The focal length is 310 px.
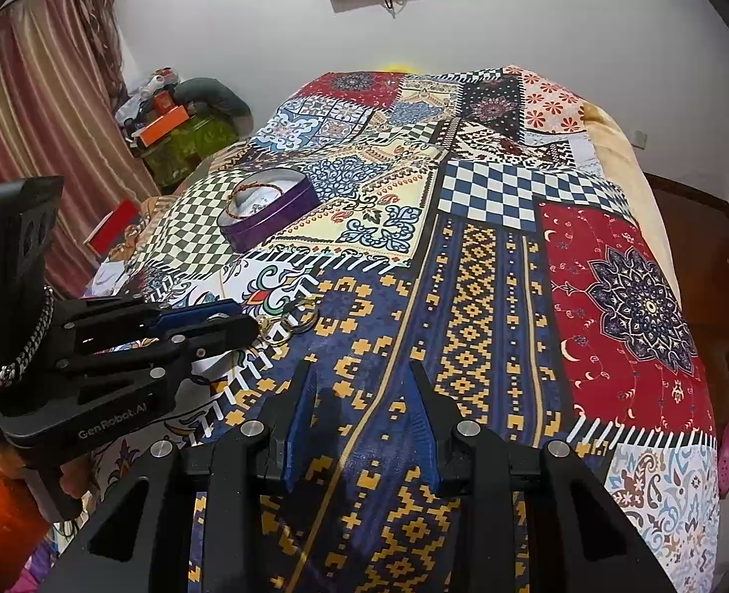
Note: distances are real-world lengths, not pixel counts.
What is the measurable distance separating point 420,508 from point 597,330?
14.7 centimetres

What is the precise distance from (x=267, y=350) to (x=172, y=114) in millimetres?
1635

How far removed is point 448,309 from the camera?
0.551 feet

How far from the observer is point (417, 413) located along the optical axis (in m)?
0.09

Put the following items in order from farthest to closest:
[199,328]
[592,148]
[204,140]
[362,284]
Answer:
[204,140] > [592,148] > [362,284] > [199,328]

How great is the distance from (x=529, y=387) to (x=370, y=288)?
0.337 feet

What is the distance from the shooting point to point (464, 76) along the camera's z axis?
55.3 cm

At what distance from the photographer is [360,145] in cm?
36.2

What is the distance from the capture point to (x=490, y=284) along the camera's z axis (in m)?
0.18

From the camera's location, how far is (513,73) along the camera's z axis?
49.4cm

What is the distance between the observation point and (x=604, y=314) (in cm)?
15.5

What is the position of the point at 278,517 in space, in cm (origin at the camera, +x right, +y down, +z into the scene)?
(-3.0, 7.9, 8.5)

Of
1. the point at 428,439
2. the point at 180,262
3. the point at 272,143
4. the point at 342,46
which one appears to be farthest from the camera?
the point at 342,46

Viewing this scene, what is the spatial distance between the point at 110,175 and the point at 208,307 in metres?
1.93

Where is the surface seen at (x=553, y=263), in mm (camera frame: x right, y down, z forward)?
(136, -24, 189)

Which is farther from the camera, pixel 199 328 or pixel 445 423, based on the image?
pixel 199 328

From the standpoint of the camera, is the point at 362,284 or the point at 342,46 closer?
the point at 362,284

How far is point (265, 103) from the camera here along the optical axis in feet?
4.64

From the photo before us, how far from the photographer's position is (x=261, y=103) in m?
1.42

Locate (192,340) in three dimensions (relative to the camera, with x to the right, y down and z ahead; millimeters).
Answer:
(-84, 21, 131)

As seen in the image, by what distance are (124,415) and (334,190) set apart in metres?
0.28

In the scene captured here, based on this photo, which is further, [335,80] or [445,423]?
[335,80]

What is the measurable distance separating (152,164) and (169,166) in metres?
0.15
